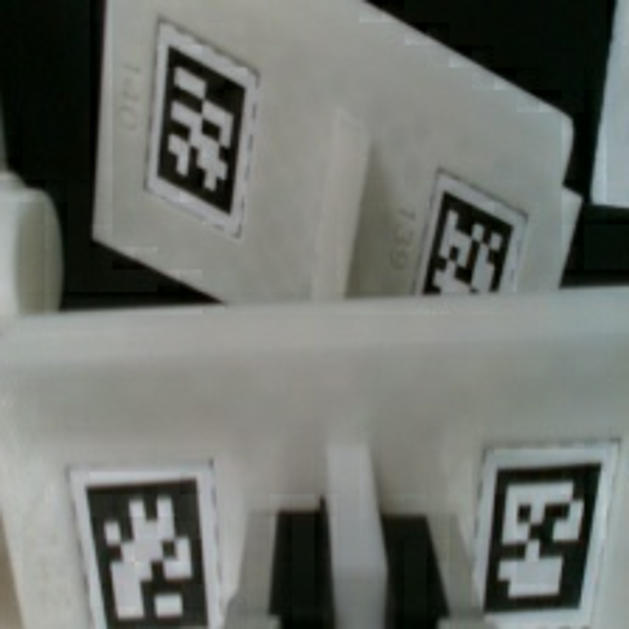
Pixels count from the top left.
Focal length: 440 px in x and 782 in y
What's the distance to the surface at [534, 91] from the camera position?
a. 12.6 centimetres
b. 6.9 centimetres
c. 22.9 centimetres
a.

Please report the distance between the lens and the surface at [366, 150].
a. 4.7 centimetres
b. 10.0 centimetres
b.

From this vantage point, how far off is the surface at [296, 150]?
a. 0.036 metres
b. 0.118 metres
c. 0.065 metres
b.

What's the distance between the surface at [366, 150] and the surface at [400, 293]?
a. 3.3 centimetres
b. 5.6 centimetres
a.

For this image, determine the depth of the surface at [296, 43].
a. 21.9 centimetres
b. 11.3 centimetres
b.

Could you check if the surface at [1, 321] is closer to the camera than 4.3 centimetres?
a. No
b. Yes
a.

